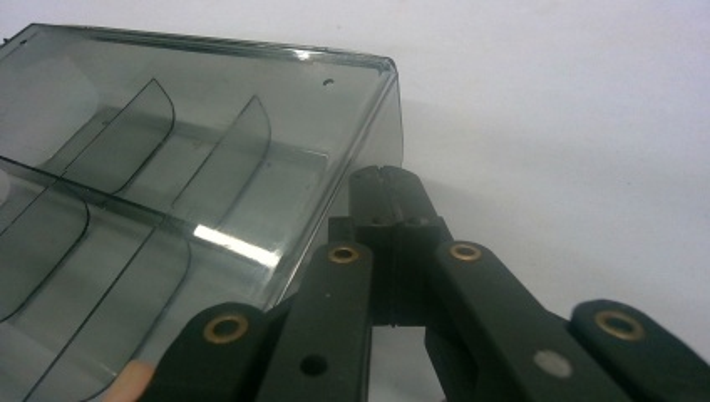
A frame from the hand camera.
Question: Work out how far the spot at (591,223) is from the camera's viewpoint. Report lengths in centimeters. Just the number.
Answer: 12.0

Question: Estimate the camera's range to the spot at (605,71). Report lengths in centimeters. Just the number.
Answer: 15.5

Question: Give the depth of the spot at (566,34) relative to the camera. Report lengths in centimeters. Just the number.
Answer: 17.2

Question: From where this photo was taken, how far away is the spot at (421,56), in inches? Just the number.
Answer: 7.2

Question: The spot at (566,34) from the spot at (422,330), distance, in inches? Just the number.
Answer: 6.2

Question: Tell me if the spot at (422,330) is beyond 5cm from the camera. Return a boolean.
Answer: true

